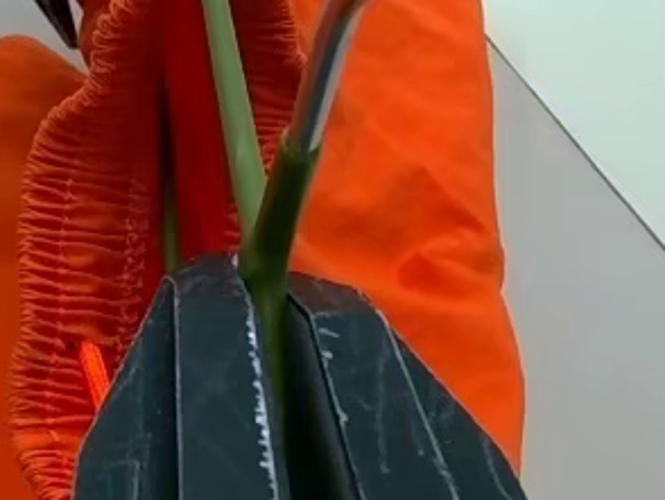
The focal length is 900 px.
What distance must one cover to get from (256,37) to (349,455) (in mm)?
110

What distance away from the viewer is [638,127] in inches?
16.23

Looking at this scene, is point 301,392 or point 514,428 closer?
point 301,392

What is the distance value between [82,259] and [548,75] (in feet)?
1.032

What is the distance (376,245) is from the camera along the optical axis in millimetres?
304

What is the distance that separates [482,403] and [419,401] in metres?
0.206

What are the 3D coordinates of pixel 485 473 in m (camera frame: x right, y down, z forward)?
(0.011, 0.016, 0.067)

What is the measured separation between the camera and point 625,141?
0.403 meters

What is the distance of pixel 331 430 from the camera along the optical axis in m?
0.067

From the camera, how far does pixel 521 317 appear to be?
0.321 metres

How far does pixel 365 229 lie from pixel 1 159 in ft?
0.402

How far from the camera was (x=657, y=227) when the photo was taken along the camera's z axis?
371mm

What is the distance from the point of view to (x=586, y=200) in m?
0.372

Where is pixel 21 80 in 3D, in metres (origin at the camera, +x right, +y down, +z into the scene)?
(-0.108, -0.060, 0.303)

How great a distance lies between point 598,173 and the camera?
385mm

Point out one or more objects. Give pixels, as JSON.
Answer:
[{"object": "wire hanger", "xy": [261, 177]}]

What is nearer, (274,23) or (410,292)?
(274,23)

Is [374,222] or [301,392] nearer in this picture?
[301,392]
